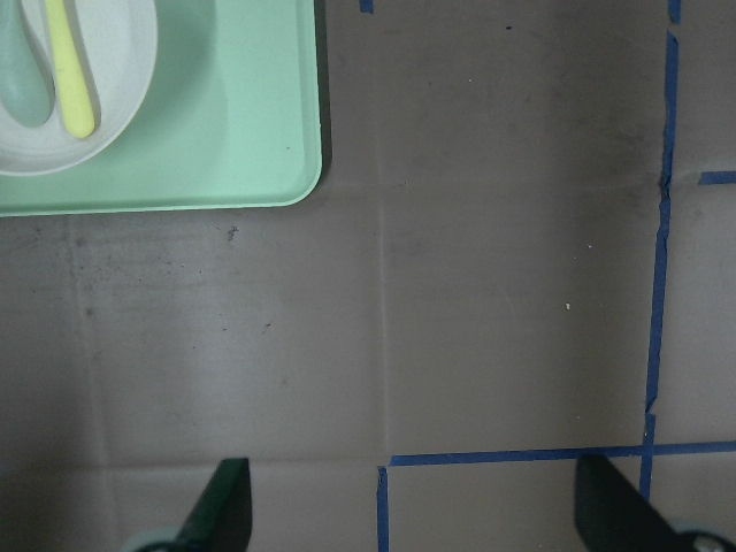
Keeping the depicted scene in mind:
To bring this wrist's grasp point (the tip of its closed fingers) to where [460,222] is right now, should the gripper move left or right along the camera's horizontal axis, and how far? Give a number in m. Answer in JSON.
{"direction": "right", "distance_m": 0.063}

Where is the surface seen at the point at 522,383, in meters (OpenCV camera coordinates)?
(0.135, 0.094, 0.471)

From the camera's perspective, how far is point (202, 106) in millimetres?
417

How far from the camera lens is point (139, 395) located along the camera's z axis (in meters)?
0.465

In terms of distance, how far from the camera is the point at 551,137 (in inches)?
16.86

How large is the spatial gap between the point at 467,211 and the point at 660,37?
199 millimetres

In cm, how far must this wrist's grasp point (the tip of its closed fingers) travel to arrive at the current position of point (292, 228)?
30.5

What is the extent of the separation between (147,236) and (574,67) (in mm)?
367

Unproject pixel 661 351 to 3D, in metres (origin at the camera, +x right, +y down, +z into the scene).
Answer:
(0.256, 0.065, 0.467)

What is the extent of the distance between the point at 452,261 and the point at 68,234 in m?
0.317

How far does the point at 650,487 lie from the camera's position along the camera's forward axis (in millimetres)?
494

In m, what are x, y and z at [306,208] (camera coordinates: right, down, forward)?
(-0.051, -0.056, 0.436)

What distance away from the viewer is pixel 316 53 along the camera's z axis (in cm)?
41.1

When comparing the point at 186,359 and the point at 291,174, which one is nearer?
the point at 291,174

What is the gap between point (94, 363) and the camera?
0.459m

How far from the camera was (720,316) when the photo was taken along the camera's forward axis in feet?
1.514

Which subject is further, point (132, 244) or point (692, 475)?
point (692, 475)

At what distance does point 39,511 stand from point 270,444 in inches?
8.81

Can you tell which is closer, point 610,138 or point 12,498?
point 610,138

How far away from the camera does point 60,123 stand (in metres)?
0.416

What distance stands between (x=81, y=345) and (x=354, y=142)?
28.9 cm

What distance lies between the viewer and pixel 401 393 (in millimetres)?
471

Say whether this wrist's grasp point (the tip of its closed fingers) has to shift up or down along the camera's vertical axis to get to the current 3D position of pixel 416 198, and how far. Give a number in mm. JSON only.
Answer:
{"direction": "up", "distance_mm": 123}

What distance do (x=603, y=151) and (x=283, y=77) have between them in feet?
0.859

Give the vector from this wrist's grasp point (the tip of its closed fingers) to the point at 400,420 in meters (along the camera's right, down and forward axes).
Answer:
(0.016, 0.070, 0.316)
